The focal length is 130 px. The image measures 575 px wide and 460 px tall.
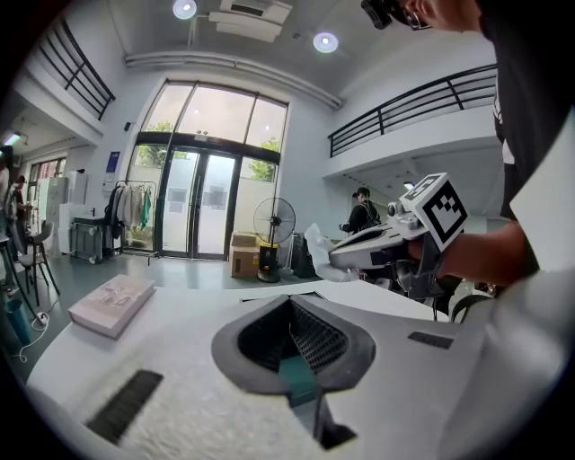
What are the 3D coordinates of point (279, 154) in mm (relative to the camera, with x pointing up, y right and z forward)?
(1937, -220, 3206)

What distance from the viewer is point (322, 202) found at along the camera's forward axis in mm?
3662

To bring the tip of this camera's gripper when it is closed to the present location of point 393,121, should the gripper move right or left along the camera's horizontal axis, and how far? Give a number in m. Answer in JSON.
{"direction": "right", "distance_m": 2.027}

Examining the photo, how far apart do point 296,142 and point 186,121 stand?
9.021ft

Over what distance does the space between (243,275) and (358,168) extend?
3.326 meters

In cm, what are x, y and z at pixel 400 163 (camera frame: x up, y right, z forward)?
(141.4, 239.3, 225.9)

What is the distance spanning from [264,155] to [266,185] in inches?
29.09

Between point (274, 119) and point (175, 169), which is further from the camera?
point (274, 119)

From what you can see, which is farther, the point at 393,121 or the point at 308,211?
the point at 308,211

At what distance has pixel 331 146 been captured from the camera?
350.0cm

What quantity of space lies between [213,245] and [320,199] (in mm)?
2944

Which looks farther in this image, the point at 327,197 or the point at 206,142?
the point at 327,197

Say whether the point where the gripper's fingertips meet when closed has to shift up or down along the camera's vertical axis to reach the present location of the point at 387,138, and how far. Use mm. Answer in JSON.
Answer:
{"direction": "up", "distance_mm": 1722}

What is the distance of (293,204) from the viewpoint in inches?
130.49

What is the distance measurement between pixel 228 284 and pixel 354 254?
226.2 cm

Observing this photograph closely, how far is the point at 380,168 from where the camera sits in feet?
9.048

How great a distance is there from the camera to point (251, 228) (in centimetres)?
317.2

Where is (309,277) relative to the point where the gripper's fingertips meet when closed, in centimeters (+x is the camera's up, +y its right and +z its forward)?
(-96.9, 44.4, 270.6)

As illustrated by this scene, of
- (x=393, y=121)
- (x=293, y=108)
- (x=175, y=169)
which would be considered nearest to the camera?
(x=393, y=121)

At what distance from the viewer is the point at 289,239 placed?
3015 mm

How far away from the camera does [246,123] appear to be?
2.804m

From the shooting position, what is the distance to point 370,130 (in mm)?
2355

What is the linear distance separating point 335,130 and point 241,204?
138.70 inches

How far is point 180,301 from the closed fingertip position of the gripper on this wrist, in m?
0.467

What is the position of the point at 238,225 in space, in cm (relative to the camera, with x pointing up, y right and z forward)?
(8.8, -115.5, 303.7)

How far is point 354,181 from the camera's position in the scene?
13.466 ft

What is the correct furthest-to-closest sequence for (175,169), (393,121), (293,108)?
(293,108), (175,169), (393,121)
